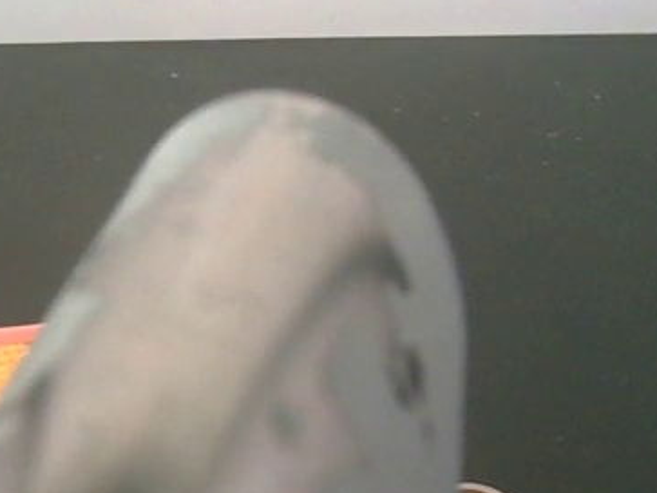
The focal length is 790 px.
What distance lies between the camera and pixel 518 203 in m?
0.433

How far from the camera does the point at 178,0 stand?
58.1 cm

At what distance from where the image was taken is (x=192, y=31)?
0.599m

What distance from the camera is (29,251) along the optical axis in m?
0.430

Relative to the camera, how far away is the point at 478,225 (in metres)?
0.423

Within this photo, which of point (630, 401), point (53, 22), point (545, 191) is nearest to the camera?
point (630, 401)

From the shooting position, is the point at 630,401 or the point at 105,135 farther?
the point at 105,135

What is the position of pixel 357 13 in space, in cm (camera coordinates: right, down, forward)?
(1.9, -16.6, 57.6)

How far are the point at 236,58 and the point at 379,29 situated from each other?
0.354ft

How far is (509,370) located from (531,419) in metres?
0.026

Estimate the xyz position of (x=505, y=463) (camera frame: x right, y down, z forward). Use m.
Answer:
(0.072, 0.089, 0.327)

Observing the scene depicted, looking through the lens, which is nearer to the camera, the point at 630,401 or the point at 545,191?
the point at 630,401

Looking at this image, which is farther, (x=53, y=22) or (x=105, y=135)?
(x=53, y=22)

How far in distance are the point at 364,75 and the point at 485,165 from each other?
11.8 centimetres

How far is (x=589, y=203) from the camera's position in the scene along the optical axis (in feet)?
1.410

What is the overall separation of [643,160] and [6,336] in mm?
352

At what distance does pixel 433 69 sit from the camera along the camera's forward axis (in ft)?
1.730

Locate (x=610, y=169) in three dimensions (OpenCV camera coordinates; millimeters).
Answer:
(152, -41, 449)

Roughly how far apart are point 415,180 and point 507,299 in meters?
0.098

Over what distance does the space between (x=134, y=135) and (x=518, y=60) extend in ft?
0.829

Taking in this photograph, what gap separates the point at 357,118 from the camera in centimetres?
49.4

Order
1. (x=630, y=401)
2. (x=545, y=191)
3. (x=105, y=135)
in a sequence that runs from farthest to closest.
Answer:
1. (x=105, y=135)
2. (x=545, y=191)
3. (x=630, y=401)

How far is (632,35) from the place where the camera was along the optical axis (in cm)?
54.0
